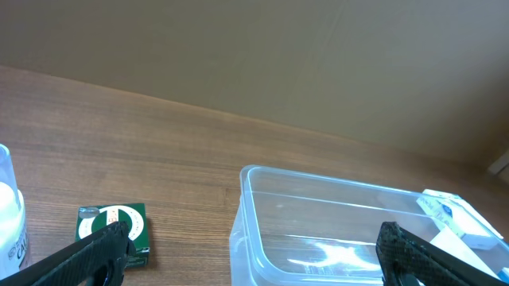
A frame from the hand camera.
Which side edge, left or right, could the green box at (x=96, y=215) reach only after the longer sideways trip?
right
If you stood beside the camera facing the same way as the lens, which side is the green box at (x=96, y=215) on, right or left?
left
